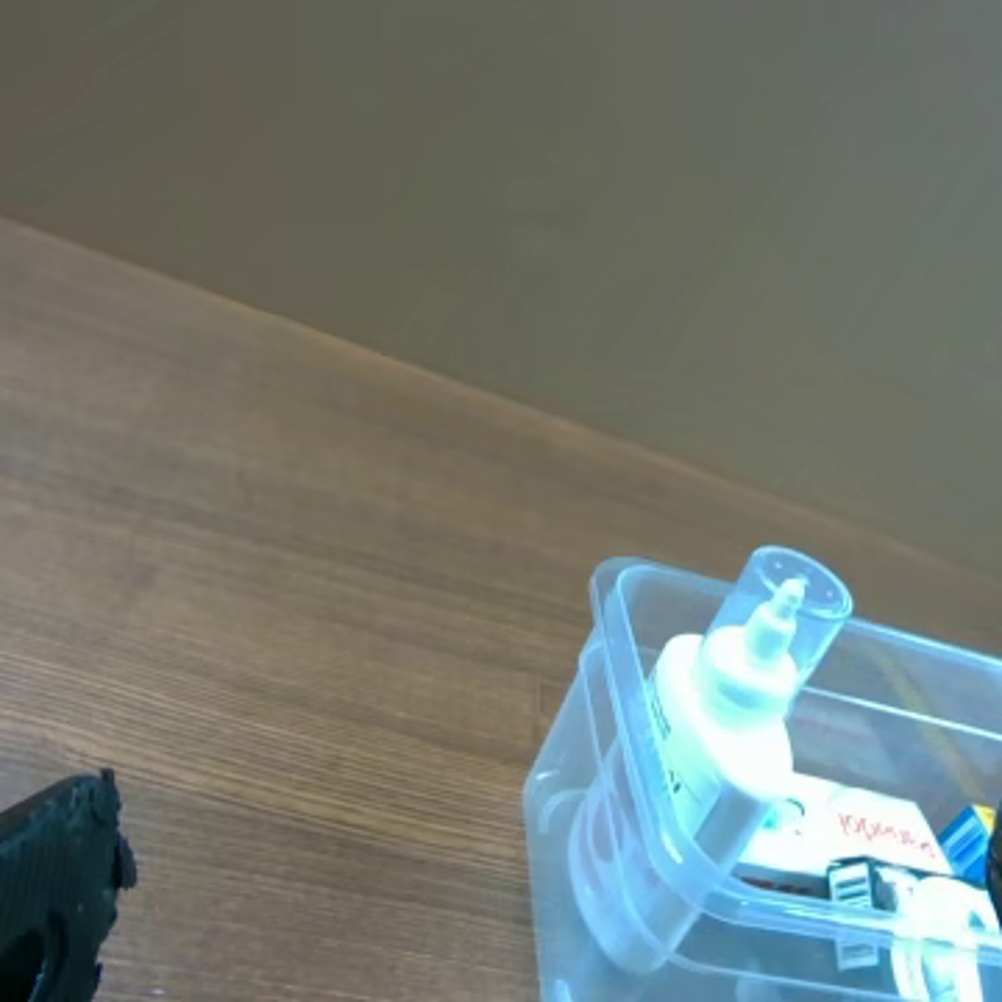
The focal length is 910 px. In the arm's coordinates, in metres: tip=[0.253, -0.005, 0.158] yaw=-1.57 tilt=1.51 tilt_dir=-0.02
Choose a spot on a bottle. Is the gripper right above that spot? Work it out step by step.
Bottle: at (741, 694)
Spot straight below the gripper: below the image
Offset right in the image ~ 0.078 m
Offset up in the image ~ 0.119 m
Image right, in the arm's axes = (cos(yaw), sin(yaw)) = (cos(-1.57), sin(-1.57)) = (0.001, -1.000)
Image up, in the arm's axes = (-sin(yaw), cos(yaw)) = (1.000, 0.001)
Move = offset right * image right + offset up * image up = 0.078 * (0.001, -1.000) + 0.119 * (1.000, 0.001) = (0.119, -0.078) m
Target = tip + move = (0.253, -0.005) + (0.119, -0.078) = (0.372, -0.083) m
Distance to move = sqrt(0.119**2 + (-0.078)**2) = 0.142 m
Lined up (within 0.02 m)? 0.142 >= 0.02, so no
